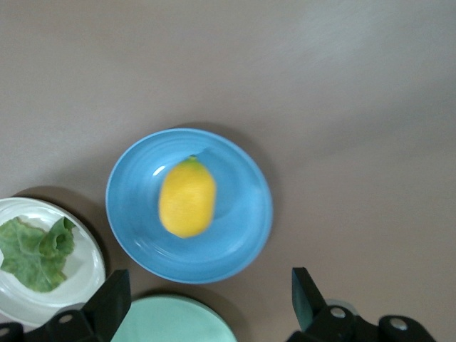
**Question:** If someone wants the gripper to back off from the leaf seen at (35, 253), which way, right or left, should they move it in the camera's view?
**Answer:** Right.

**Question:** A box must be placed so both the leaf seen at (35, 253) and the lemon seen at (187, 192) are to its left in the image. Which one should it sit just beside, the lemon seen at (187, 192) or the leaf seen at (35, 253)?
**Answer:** The lemon.

